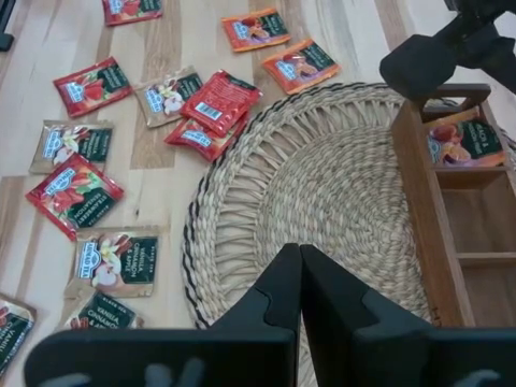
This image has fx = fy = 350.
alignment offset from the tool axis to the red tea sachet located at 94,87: left 8.3 inches and up 1.3 inches
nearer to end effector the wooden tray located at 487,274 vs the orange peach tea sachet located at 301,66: the wooden tray
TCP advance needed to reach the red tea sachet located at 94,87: 12.8 inches
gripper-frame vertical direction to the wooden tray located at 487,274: down
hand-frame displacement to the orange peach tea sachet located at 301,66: right 1.2 inches, up 2.2 inches and forward 14.1 inches
